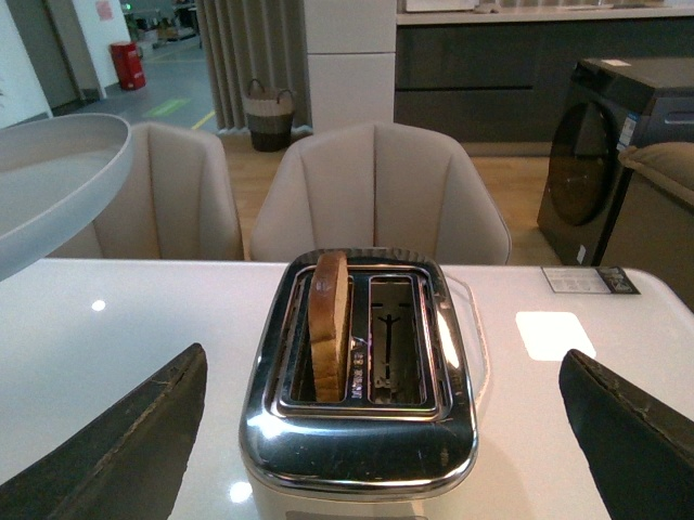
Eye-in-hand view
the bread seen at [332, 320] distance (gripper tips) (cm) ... 20
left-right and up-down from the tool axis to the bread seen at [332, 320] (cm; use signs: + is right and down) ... (-2, 11)
